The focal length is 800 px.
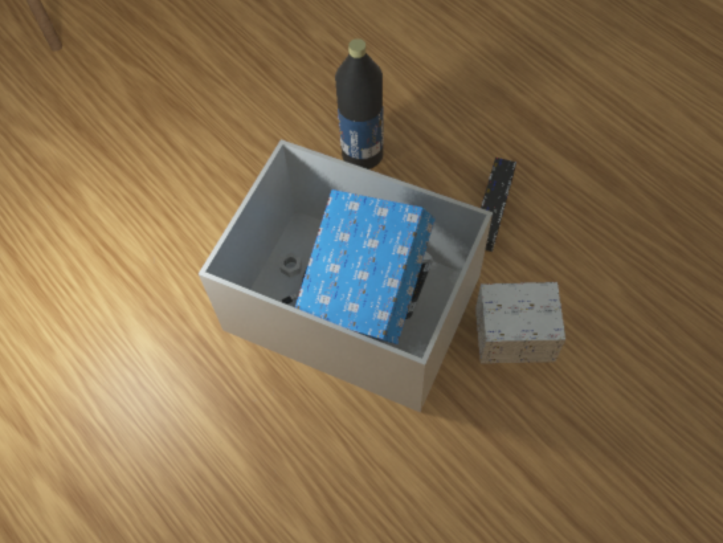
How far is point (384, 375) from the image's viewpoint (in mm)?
1336

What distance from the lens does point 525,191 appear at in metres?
1.635

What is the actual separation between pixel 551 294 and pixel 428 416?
0.996 ft

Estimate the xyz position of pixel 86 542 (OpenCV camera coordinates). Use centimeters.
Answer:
(-45.8, 45.2, 132.3)

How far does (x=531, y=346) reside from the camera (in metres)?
1.390

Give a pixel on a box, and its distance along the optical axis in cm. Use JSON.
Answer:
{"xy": [519, 322], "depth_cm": 138.6}

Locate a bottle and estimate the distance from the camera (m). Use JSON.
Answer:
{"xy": [360, 107], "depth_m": 1.503}

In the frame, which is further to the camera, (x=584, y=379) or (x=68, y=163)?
(x=68, y=163)

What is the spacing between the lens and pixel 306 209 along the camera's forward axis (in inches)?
63.11

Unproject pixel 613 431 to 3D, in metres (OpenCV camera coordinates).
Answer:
(0.435, 0.275, 1.388)

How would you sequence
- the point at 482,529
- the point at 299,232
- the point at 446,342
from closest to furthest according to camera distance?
the point at 482,529 < the point at 446,342 < the point at 299,232

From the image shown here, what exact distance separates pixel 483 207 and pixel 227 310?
540 millimetres

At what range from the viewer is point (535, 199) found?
1.625 meters

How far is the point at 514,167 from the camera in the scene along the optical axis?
1616 millimetres

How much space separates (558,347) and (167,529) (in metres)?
0.733

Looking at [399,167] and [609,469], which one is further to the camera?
[399,167]

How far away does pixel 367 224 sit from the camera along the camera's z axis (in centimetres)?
128.6

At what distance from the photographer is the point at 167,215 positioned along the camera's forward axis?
1635 mm

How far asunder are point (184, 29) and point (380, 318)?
1013 mm
